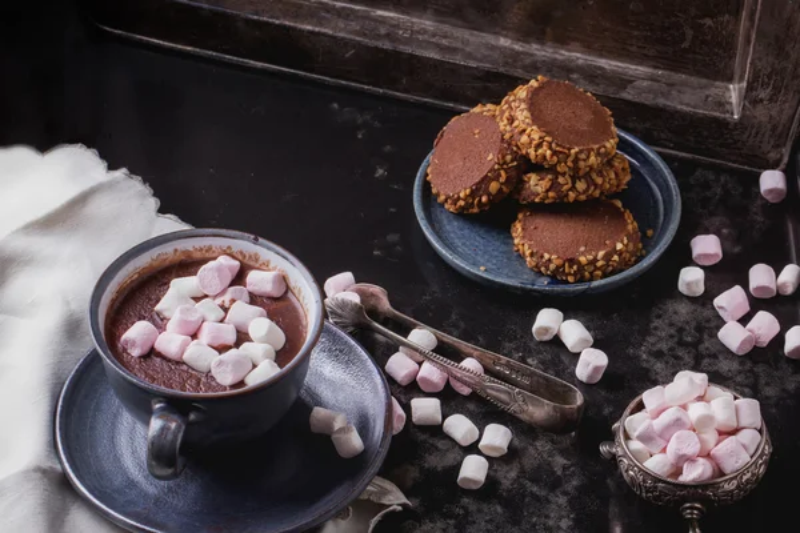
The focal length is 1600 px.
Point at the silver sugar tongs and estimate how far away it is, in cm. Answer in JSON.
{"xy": [502, 391], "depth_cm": 71.4}
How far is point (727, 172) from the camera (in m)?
0.865
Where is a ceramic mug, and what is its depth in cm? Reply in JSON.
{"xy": [202, 408], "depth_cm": 63.0}
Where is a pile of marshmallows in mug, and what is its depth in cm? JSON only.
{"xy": [215, 324], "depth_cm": 65.8}
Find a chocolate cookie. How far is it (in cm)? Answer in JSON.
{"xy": [578, 239], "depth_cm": 78.2}
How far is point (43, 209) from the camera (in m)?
0.803
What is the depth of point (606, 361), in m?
0.743
